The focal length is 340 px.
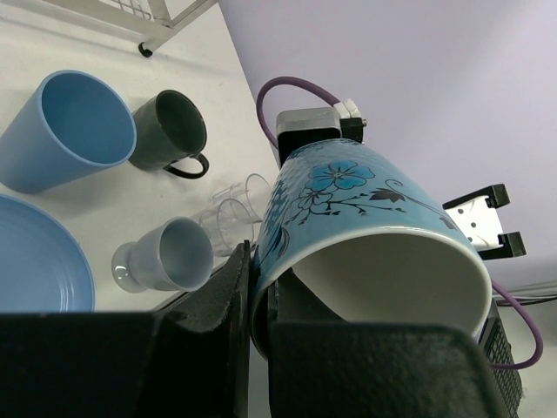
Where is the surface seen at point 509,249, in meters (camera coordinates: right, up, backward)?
(0.277, -0.045, -0.402)

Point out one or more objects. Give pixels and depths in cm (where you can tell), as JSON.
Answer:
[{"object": "tumbler", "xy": [65, 131], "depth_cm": 34.8}, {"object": "pale cup", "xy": [166, 256]}, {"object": "clear glasses", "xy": [233, 210]}]

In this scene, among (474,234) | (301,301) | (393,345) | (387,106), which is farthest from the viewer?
(387,106)

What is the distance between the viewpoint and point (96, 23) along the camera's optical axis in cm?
48.5

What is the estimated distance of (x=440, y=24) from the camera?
68.2cm

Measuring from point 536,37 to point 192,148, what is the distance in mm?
661

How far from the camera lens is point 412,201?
111mm

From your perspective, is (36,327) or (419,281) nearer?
(36,327)

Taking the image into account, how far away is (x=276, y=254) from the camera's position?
0.11 metres

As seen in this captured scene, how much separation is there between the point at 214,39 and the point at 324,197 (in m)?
0.76

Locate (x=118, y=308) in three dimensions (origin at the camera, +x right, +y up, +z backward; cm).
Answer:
(-19.0, -11.6, -40.5)

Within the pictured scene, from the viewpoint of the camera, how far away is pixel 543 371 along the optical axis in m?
0.78

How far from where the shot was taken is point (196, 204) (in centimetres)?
56.7

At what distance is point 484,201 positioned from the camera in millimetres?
415

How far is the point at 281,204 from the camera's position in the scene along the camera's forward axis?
5.29 inches

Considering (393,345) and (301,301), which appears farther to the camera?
(301,301)

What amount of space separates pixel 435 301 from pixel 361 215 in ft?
0.20

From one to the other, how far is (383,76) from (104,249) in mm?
659
